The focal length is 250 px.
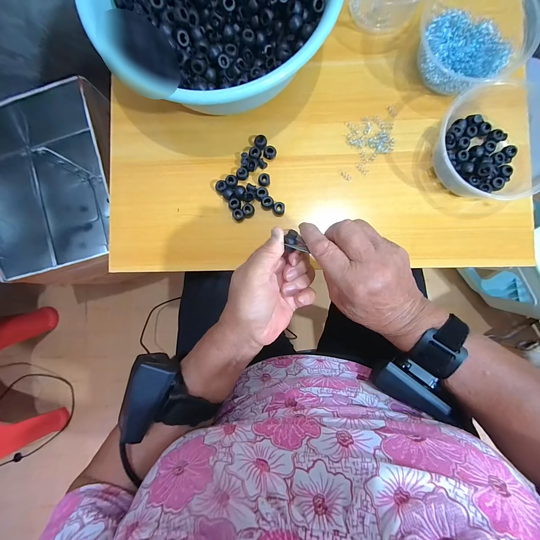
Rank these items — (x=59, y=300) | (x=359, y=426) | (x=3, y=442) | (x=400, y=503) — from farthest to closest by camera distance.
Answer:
(x=59, y=300)
(x=3, y=442)
(x=359, y=426)
(x=400, y=503)

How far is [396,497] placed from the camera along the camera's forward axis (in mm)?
155

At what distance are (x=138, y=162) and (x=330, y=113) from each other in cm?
28.7

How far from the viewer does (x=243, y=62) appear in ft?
1.079

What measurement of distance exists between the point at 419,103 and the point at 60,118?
0.878 m

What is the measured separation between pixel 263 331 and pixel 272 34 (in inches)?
14.36

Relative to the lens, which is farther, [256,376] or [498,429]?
[256,376]

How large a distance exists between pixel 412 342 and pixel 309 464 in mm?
139

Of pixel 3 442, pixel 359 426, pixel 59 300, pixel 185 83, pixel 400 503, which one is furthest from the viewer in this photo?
pixel 59 300

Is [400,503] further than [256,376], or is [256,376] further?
[256,376]

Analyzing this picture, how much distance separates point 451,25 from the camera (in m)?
0.328

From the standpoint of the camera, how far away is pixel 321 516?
15.1cm

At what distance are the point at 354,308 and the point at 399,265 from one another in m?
0.054

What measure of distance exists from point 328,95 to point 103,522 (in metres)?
0.522

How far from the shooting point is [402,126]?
356 millimetres

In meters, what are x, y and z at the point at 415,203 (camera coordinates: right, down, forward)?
(0.204, -0.092, 0.352)

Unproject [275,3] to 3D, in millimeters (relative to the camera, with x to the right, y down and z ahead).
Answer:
(7, -311, 299)

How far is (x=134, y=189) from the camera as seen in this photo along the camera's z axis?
37.6 cm

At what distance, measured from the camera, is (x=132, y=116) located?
1.309ft

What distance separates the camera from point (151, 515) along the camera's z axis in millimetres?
166

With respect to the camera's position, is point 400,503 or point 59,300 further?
point 59,300

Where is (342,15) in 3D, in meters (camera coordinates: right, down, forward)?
(0.103, -0.362, 0.362)

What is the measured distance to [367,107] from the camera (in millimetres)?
362
